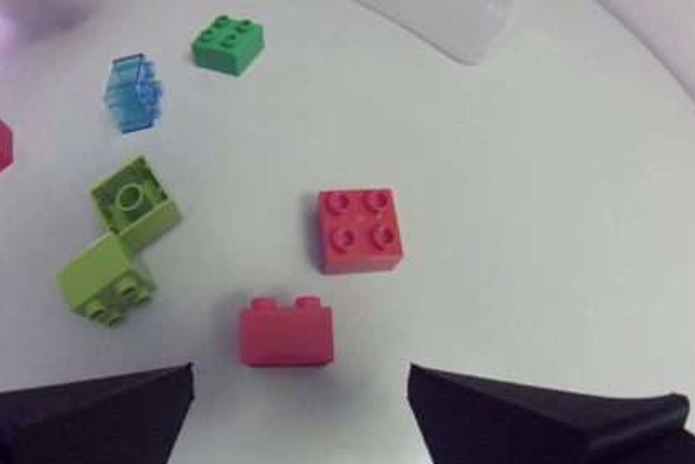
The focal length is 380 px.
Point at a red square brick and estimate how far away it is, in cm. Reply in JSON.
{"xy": [360, 230], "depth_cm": 15.1}
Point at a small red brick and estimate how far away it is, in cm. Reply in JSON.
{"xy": [286, 331], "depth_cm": 12.7}
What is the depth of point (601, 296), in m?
0.166
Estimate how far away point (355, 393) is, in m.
0.151
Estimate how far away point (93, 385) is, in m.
0.068
